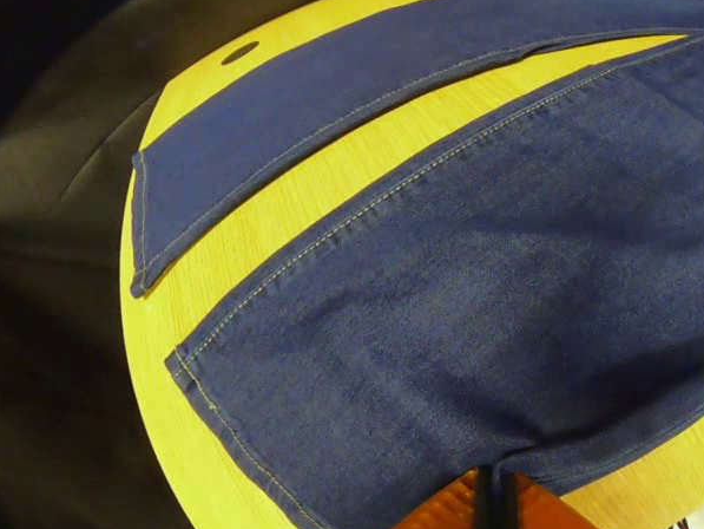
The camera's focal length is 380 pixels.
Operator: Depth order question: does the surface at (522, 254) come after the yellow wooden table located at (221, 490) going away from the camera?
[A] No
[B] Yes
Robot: A
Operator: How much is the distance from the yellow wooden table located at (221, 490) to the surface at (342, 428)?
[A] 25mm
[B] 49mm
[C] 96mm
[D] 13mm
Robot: C
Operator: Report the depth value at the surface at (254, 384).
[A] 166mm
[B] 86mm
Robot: A
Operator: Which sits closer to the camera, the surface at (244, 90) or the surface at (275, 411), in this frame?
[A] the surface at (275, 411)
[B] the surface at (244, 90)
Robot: A
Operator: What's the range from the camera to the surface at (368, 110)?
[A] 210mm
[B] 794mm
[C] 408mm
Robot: A
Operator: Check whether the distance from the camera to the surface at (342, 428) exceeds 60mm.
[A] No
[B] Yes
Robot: B
